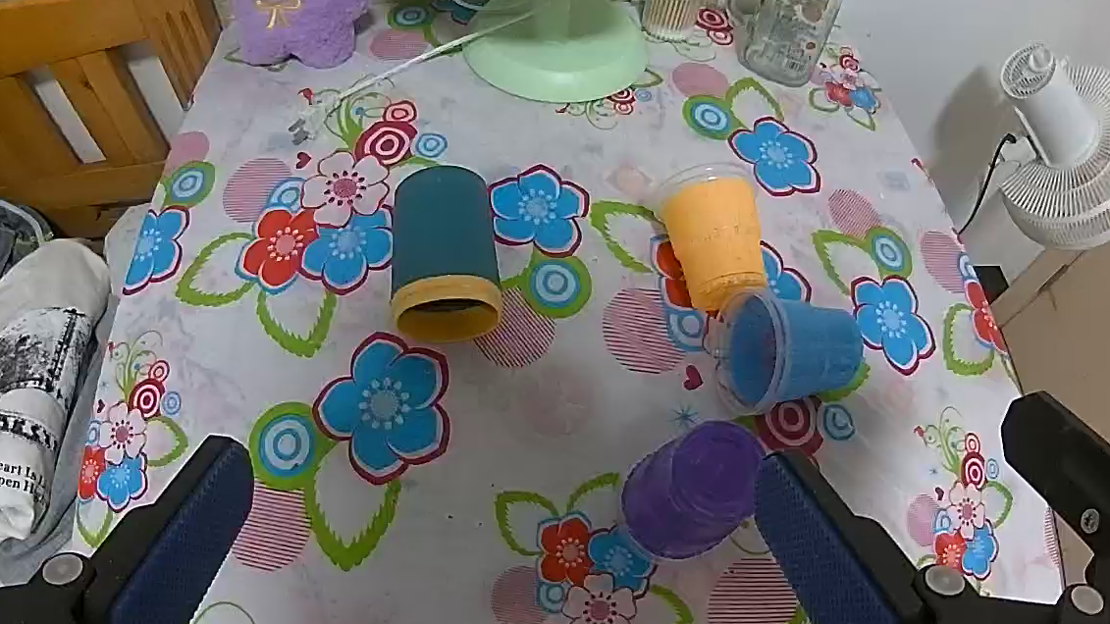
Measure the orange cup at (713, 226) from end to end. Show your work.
Real size ~ 7.8 cm
Opposite edges: (698, 180), (737, 295)
Size in pixels = sqrt((737 - 698)**2 + (295 - 180)**2) = 121 px
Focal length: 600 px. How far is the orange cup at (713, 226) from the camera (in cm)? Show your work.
Depth = focal length * real size / size in pixels = 600 * 7.8 / 121 = 38.7 cm
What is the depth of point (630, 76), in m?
0.523
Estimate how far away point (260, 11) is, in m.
0.486
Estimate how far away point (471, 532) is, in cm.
32.3
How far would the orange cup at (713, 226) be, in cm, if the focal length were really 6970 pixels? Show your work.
Depth = focal length * real size / size in pixels = 6970 * 7.8 / 121 = 449.3 cm
